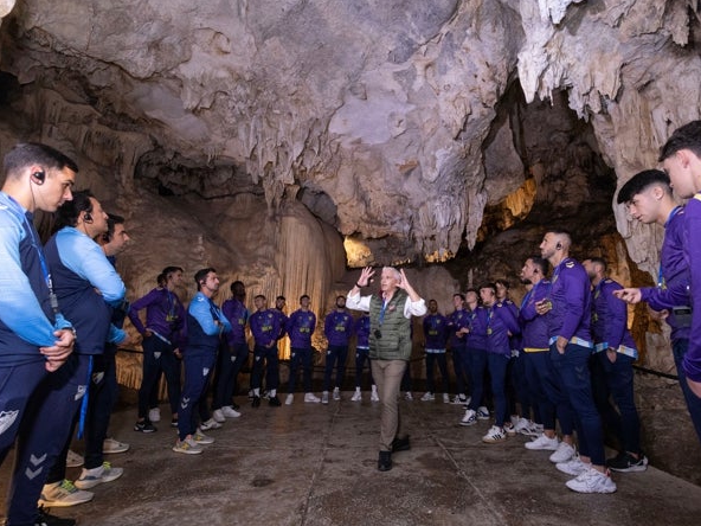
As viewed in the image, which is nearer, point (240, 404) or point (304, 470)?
point (304, 470)

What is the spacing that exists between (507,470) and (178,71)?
7546 mm

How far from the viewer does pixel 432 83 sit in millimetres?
6810

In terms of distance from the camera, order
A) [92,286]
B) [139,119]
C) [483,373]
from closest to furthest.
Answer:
[92,286]
[483,373]
[139,119]

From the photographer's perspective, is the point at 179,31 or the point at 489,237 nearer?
the point at 179,31

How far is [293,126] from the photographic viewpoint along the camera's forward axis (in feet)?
26.5

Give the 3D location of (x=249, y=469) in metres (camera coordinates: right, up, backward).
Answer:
(-0.86, -1.76, -3.54)

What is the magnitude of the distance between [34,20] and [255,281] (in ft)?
20.8

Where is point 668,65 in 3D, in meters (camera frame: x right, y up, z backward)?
(3.82, 2.37, -4.92)

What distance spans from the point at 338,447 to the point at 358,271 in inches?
386

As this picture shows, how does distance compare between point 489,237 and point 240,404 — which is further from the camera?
point 489,237

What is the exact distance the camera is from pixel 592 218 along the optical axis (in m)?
12.0

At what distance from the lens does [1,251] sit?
1.71m

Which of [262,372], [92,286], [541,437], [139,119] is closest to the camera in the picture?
[92,286]

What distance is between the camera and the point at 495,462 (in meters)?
3.75

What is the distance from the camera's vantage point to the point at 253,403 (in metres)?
6.53

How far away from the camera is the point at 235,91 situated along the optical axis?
24.6 feet

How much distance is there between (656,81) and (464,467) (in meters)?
5.23

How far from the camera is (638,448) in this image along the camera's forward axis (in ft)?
11.7

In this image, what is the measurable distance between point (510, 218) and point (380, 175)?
6.72 metres

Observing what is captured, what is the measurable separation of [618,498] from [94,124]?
10.8 meters

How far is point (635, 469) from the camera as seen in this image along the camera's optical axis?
3.48 metres

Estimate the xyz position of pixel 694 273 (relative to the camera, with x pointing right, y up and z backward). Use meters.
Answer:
(1.35, -0.04, -1.60)
